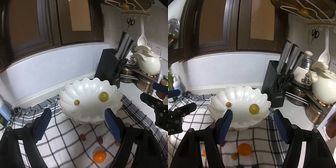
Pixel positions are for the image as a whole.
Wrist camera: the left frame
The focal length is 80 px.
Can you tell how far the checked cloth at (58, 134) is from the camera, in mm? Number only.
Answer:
259
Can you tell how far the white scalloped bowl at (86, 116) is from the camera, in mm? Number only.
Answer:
313
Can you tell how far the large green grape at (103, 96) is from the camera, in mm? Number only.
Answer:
352
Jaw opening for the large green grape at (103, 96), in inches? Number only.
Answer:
1.9
